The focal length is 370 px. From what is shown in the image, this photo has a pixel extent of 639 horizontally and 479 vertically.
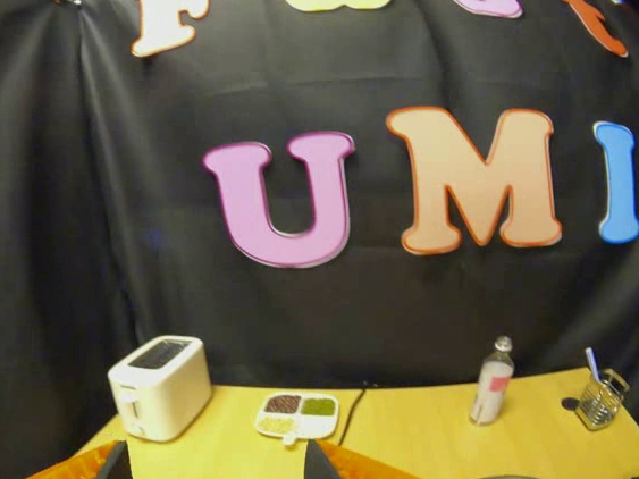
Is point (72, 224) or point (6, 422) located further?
point (72, 224)

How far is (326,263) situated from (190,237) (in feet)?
0.963

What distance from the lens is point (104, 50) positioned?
0.693m

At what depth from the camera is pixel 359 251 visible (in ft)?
2.298

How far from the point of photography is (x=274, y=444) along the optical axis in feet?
1.759

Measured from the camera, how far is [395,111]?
662 mm

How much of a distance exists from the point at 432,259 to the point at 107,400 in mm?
791

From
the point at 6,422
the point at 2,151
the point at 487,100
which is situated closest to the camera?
the point at 6,422

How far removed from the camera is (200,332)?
75.6 centimetres

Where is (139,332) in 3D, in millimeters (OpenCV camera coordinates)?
(-443, 259, 792)

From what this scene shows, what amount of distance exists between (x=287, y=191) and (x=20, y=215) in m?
0.521

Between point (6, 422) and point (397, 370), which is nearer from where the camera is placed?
point (6, 422)

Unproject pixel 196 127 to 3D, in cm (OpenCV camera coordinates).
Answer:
(-24.2, -27.6, 70.7)

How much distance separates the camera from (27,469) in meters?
0.363

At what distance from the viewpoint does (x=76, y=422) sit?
535mm

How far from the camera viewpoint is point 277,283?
0.725m

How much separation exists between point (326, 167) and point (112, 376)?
23.05 inches

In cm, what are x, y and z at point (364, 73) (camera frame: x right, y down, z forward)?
(11.4, -37.8, 66.5)

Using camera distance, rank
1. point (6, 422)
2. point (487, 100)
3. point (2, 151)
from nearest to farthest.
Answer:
point (6, 422), point (2, 151), point (487, 100)

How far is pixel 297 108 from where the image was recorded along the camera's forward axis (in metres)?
0.686

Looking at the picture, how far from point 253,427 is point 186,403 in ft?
0.453

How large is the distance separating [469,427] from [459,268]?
0.341 meters

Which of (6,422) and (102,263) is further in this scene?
(102,263)
